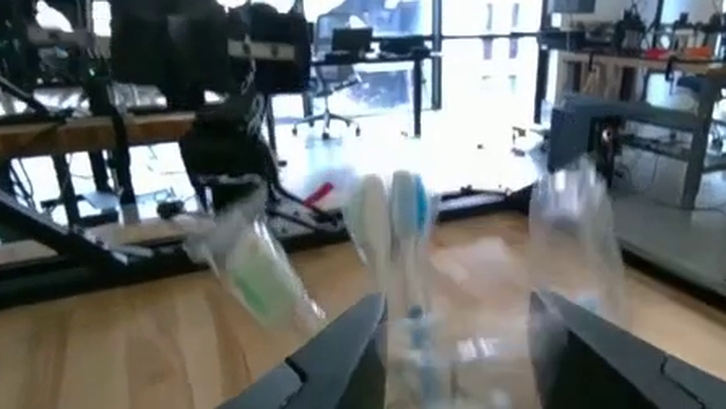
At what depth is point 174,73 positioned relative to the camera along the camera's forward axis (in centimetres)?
37.4

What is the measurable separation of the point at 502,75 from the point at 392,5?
47.59 inches

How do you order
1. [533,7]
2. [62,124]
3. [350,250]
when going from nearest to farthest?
[350,250]
[62,124]
[533,7]

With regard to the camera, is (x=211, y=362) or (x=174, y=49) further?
(x=211, y=362)

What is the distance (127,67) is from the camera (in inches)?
14.45

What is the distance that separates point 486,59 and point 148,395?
4.86 metres

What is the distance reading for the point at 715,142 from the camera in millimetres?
3282

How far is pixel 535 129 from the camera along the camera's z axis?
4202 millimetres

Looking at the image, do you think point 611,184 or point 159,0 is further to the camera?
point 611,184

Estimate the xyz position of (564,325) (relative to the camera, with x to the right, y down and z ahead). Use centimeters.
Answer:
(3.4, 2.0, 8.5)

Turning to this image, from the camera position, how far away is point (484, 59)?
483.7 cm

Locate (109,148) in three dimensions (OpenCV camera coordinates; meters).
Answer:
(-0.646, -0.142, 1.439)

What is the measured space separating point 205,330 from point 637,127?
355.9 centimetres

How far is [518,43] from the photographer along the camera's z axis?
15.762ft

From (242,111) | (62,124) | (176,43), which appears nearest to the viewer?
(176,43)

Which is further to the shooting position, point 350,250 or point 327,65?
point 327,65

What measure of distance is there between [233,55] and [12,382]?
296mm

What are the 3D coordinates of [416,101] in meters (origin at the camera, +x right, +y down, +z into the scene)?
(0.467, -0.881, 4.575)

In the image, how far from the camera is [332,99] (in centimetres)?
444.8

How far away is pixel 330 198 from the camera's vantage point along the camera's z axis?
709mm

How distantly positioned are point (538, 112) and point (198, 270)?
14.374ft

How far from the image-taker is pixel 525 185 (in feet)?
2.39

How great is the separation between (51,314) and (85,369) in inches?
4.38
